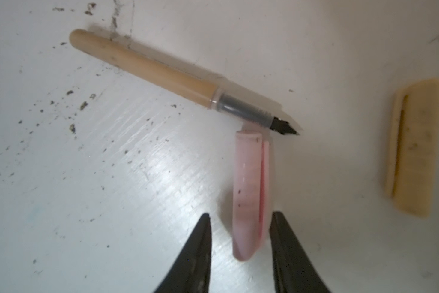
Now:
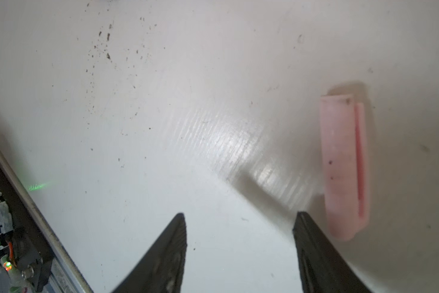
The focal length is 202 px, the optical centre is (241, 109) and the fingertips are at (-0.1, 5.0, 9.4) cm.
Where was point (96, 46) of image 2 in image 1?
[55, 103]
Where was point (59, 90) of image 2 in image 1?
out of view
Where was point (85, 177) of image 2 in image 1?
out of view
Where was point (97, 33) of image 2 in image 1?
[64, 89]
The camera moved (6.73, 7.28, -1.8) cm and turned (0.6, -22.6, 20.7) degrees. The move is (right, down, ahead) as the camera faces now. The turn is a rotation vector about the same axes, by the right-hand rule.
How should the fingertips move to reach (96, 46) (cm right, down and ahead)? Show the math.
In image 1: (55, 103)
Lens distortion: small
Without the rotation = (55, 103) rotated by (-0.6, 22.6, -20.7) degrees = (174, 146)
Shift in y = 146 - 46 = 100 px
Pixels from centre = 146 - 109 = 37 px
Depth = (focal length × move down - pixels from centre × move ahead) / shift = (202 × 7.28 - 37 × (-1.8)) / 100 = (1470.56 - (-66.6)) / 100 = 1537.16 / 100 = 15.4 cm
Right of the camera ≈ -11.1 cm
Down from the camera ≈ -4.5 cm
Offset = (right, down, depth) - fingertips = (-11.1, -4.5, 15.4) - (-0.1, 5.0, 9.4) = (-11.0, -9.5, 6.0) cm
Would closing now pinch that exact spot? no
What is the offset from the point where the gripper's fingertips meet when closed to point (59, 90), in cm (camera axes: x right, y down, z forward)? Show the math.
In image 1: out of view, so can't triangulate
Estimated depth ≈ 19.2 cm
Right of the camera = (x - centre x) × depth / focal length = (59 - 241) × 19.2 / 202 = -17.3 cm
Down from the camera = (y - centre y) × depth / focal length = (90 - 109) × 19.2 / 202 = -1.8 cm
Offset = (right, down, depth) - fingertips = (-17.3, -1.8, 19.2) - (-0.1, 5.0, 9.4) = (-17.2, -6.8, 9.8) cm
Would closing now pinch that exact spot? no
